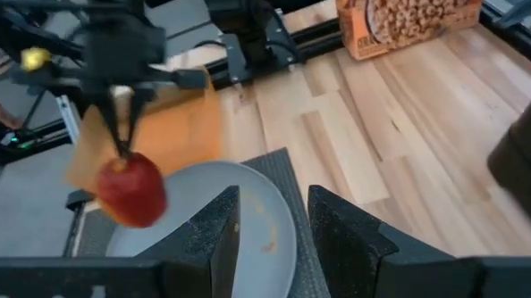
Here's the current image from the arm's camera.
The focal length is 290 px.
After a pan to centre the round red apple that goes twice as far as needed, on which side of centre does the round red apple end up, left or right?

right

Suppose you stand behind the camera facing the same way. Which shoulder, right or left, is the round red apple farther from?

right

